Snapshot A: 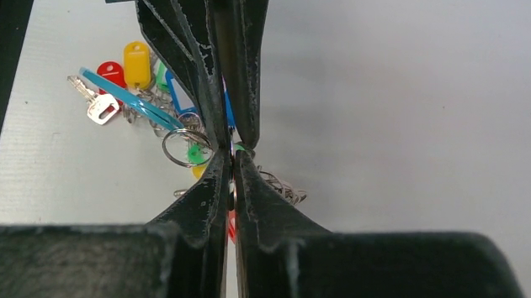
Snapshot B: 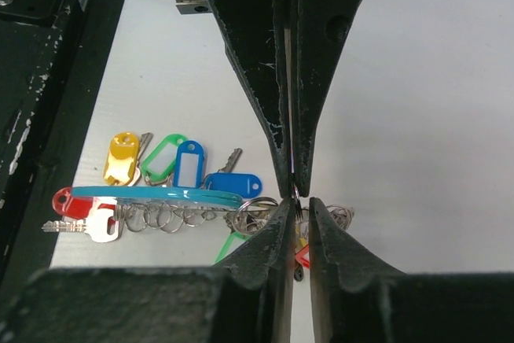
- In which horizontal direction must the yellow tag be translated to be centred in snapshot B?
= right
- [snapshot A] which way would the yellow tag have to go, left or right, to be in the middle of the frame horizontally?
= right
